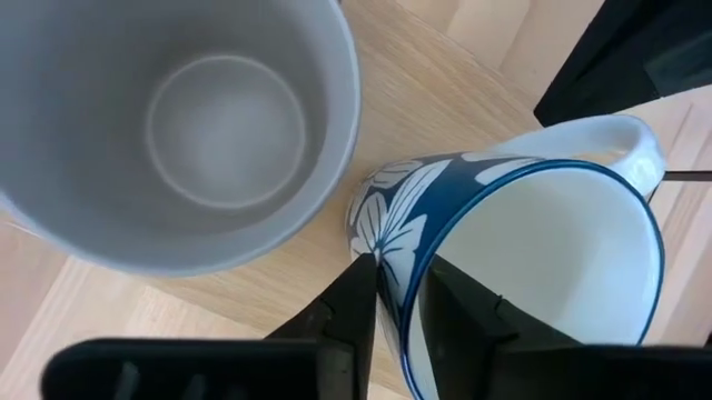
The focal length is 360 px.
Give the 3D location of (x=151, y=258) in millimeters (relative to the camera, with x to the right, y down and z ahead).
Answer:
(-58, 15, 100)

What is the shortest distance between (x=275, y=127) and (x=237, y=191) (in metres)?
0.040

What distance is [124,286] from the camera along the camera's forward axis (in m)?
0.217

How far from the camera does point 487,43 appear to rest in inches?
10.18

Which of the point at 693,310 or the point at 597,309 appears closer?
the point at 597,309

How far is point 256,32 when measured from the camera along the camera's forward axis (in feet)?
0.518

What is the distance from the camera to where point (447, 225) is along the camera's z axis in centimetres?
8.5

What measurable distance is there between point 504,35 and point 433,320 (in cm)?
25.0

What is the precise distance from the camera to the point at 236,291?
7.54 inches

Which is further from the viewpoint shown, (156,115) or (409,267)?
(156,115)

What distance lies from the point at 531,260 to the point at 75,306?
0.249 m

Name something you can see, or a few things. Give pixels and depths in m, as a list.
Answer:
- matte grey mug (178, 122): 0.181 m

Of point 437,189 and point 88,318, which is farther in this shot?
point 88,318

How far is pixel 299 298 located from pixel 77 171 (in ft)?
0.397

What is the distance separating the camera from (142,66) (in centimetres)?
15.2

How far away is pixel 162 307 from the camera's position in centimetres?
22.2

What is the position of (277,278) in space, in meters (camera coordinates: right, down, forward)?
(-0.045, 0.041, 0.196)

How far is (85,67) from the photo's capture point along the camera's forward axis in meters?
0.121
